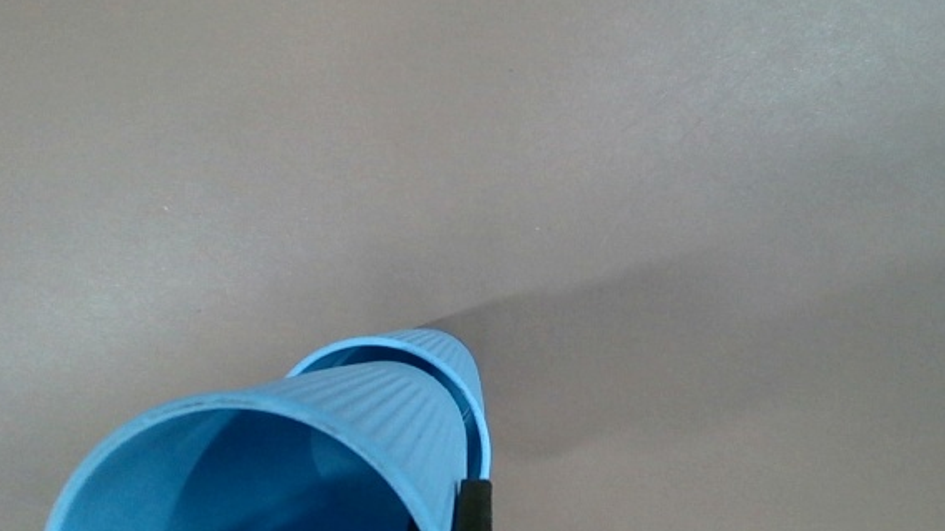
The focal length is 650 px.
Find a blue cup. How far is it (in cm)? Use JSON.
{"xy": [296, 471], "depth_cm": 20.8}
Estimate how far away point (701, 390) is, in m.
0.321
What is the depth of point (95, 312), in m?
0.341
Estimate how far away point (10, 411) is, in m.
0.350
